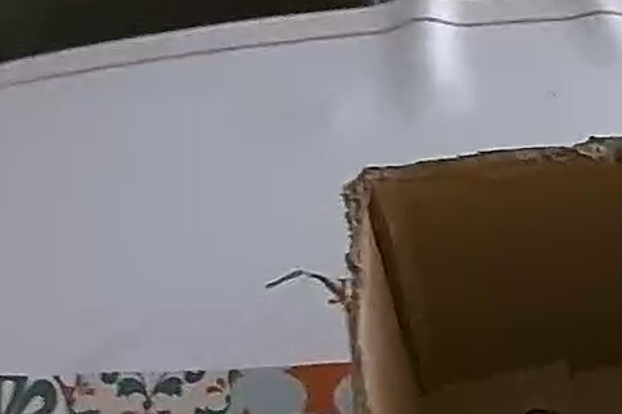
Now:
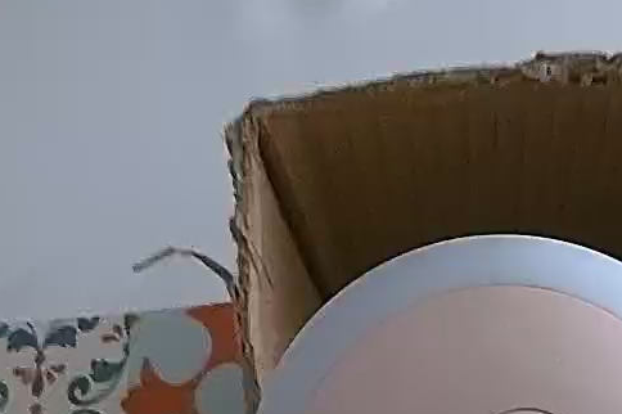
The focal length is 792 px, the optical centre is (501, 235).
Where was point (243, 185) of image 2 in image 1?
[356, 231]
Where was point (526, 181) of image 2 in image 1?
[583, 248]
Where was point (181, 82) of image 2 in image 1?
[285, 176]
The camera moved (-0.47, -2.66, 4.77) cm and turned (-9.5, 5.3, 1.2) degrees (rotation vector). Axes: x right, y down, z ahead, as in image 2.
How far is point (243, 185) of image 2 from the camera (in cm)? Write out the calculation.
Match in image 1: (356, 231)
Lens distortion: too large to triangulate
Depth: about 17.7 cm
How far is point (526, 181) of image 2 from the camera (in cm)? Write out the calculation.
Match in image 1: (583, 248)
Lens distortion: small
Without the rotation = (583, 248) rotated by (9.5, -5.3, -1.2) degrees = (509, 115)
Parallax in y = 115 - 181 = -66 px
Pixels from centre = 115 - 235 = -120 px
Depth = (focal length * move down - pixels from centre * move ahead) / parallax = (792 * (-2.66) - (-120) * 4.77) / (-66) = (-2106.72 - (-572.4)) / (-66) = -1534.32 / (-66) = 23.2 cm
